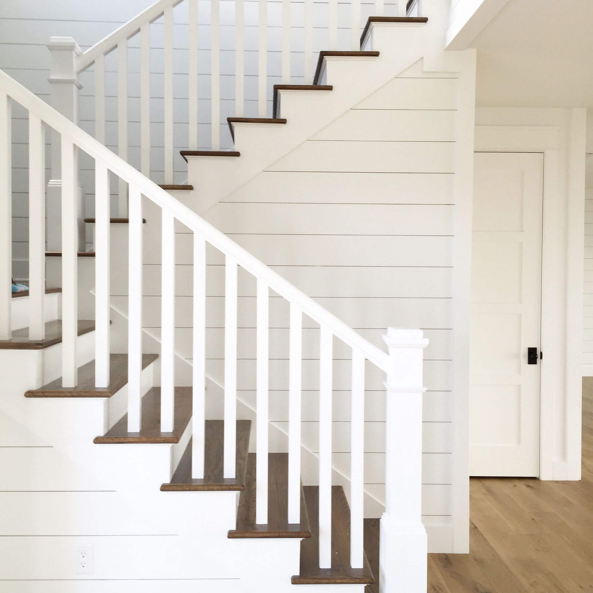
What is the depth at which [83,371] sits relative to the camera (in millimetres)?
1979

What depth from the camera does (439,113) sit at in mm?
2439

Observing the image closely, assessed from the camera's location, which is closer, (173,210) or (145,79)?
(173,210)

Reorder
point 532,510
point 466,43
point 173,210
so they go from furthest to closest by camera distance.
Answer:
point 532,510 → point 466,43 → point 173,210

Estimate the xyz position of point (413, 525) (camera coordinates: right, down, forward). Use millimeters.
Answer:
(393, 771, 1681)

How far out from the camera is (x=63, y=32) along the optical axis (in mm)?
3270

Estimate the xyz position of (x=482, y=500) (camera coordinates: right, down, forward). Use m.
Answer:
(1.13, 1.23, 3.03)

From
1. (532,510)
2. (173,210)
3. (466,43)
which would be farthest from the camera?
(532,510)

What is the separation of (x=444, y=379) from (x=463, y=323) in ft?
0.97

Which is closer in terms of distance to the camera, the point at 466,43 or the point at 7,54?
the point at 466,43

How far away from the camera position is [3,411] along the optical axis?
1.69 m

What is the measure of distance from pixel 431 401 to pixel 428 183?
108 cm

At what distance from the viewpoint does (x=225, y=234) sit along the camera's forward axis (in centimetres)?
249

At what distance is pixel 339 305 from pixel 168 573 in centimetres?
136

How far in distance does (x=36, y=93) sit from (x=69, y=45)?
109 centimetres

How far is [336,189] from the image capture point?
8.08 ft

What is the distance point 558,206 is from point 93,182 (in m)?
3.07

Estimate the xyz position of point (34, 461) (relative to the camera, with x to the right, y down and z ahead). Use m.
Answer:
(-0.92, 0.58, 1.76)

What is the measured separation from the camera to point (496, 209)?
10.9 ft

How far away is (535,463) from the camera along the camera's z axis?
11.0 feet

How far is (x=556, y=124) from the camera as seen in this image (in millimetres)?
3236

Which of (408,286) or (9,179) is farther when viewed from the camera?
(408,286)

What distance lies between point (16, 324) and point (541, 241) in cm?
308
